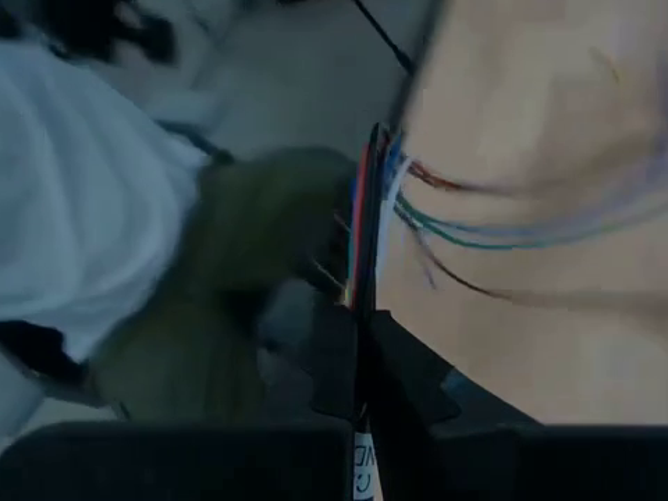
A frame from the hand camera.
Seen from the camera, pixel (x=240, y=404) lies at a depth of 0.716m.
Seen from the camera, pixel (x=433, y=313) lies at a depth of 0.321m.
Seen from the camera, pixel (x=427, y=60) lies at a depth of 0.466m.
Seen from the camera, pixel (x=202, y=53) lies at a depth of 2.767m.
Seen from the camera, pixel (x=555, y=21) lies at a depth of 0.409m.
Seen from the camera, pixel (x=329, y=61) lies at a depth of 2.084m.
